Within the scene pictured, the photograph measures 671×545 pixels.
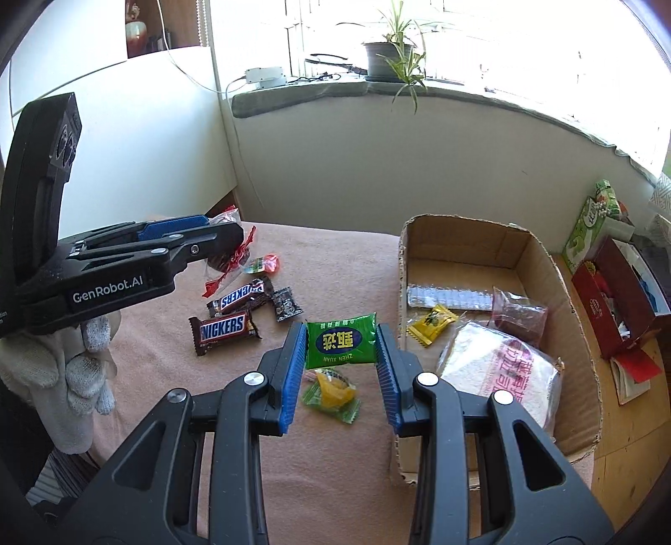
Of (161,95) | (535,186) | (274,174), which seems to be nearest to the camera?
(161,95)

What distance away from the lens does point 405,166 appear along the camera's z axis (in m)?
0.653

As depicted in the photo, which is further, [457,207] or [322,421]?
[457,207]

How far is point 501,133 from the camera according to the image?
0.509 metres

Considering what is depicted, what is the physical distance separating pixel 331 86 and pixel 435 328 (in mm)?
623

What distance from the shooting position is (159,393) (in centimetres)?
19.3

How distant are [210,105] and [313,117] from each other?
33.8 centimetres

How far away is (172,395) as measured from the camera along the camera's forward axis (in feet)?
0.201

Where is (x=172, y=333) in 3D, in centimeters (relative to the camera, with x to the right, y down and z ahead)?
(-19.5, 8.2, 25.3)

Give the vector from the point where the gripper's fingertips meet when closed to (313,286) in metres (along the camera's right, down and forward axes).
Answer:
(-0.028, -0.010, 0.168)

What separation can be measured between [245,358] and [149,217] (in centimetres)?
47.6

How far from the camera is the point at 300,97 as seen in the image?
59.1cm

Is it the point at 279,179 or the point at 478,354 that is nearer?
the point at 478,354

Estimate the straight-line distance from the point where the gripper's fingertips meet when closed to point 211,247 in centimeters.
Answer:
8.5

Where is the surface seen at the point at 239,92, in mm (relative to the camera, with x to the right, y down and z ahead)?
(-309, -544, 641)

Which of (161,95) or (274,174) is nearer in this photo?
(161,95)

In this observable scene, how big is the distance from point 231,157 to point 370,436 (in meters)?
0.876

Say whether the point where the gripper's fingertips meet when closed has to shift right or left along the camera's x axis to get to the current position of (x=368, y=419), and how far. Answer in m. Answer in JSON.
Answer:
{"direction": "right", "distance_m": 0.024}

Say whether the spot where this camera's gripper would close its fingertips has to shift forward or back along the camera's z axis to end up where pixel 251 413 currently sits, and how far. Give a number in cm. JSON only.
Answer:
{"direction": "back", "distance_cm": 6.6}

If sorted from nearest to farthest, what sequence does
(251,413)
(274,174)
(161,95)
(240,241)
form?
1. (251,413)
2. (240,241)
3. (161,95)
4. (274,174)

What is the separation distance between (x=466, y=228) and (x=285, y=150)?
1.982ft

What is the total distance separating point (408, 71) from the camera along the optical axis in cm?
39.1

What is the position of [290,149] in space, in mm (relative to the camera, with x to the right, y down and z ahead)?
(-135, -337, 699)

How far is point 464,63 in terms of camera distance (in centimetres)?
87.7

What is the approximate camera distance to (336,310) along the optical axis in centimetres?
26.9

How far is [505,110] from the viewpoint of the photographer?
46.3 centimetres

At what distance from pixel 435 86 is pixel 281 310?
61.4 centimetres
